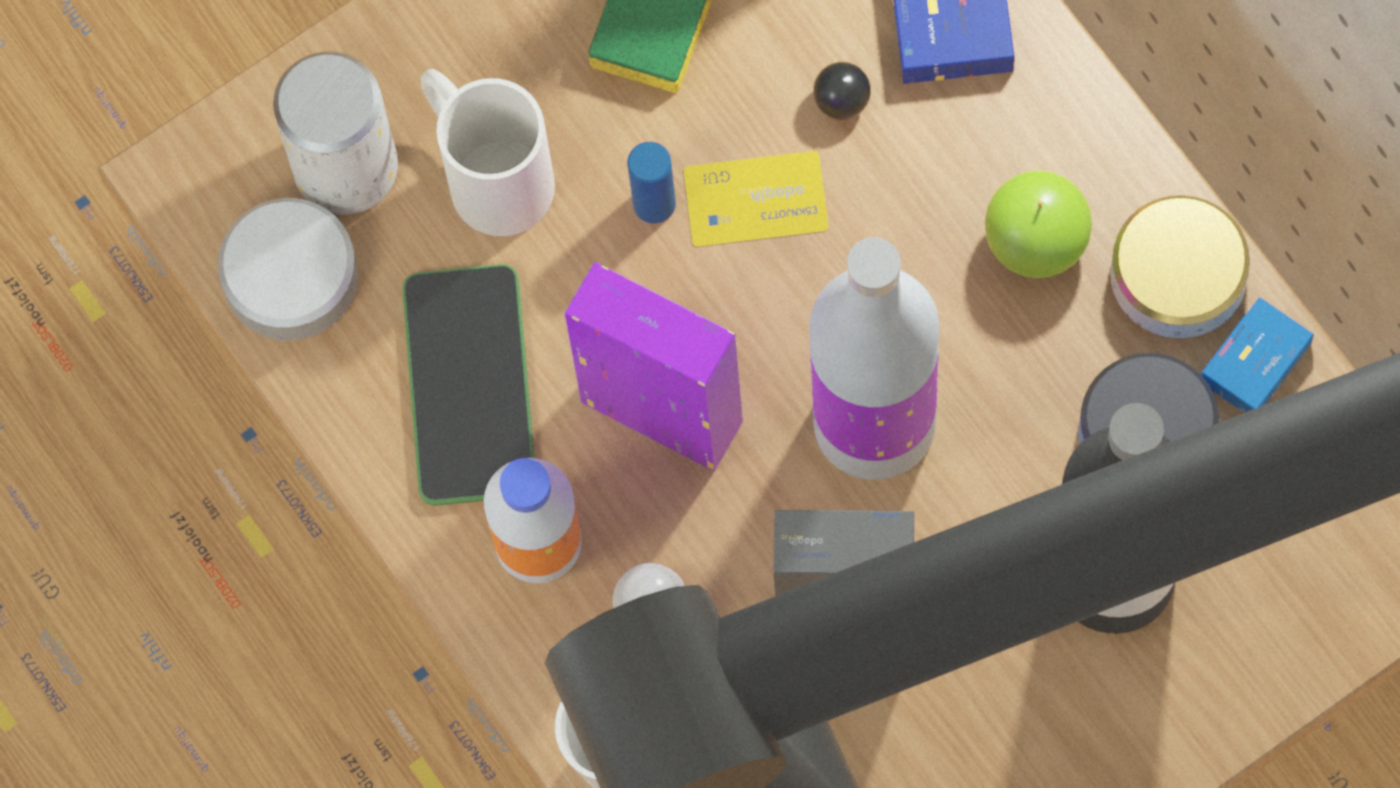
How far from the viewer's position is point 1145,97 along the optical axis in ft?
12.008

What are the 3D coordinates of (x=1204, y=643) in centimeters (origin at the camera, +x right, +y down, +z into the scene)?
(30.8, 15.2, 314.4)

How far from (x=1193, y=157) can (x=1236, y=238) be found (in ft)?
1.526

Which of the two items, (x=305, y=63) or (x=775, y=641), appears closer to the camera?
(x=775, y=641)

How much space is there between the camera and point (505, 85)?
3158 mm

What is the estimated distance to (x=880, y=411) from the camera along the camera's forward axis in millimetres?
3048

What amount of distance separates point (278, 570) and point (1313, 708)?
1.054m

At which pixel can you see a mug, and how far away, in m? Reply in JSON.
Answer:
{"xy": [492, 152], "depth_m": 3.252}

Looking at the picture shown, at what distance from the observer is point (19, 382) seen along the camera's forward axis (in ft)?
13.037

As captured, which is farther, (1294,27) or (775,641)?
(1294,27)

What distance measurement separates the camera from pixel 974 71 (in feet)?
10.670

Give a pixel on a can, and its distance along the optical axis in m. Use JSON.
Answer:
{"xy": [1180, 266], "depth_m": 3.181}

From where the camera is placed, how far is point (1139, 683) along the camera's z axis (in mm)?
3138

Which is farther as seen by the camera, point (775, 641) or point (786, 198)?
point (786, 198)

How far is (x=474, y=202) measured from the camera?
3188mm

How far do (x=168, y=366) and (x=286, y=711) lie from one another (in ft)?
0.956

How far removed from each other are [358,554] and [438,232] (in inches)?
28.47

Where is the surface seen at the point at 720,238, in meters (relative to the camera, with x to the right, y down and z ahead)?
(0.013, -0.098, 3.233)

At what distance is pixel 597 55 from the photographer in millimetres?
3247
